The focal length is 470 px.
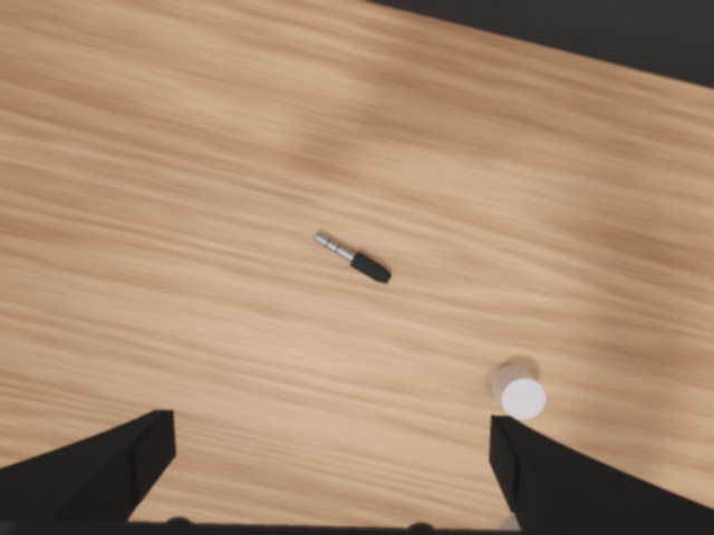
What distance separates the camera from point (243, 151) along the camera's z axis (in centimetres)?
31.0

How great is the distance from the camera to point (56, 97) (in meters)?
0.306

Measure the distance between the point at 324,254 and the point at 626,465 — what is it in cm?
26.9

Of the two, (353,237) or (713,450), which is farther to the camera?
(713,450)

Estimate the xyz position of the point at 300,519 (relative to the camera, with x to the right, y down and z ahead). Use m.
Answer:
(-0.043, 0.191, 0.354)

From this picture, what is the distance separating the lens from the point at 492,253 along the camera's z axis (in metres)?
0.318

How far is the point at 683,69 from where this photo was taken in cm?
114.0

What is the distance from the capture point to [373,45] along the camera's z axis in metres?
0.297

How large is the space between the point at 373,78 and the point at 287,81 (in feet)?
0.182

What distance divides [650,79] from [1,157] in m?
0.428

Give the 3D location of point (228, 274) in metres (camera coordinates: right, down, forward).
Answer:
(-0.089, 0.005, 0.324)

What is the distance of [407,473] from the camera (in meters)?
0.346

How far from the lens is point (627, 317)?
0.323 meters

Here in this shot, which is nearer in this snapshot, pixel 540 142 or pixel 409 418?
pixel 540 142

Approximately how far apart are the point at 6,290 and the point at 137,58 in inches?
7.32

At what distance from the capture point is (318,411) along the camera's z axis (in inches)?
13.36

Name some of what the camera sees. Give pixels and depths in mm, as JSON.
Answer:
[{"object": "cap", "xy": [518, 391], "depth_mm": 308}, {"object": "plug", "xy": [357, 260], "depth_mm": 309}]
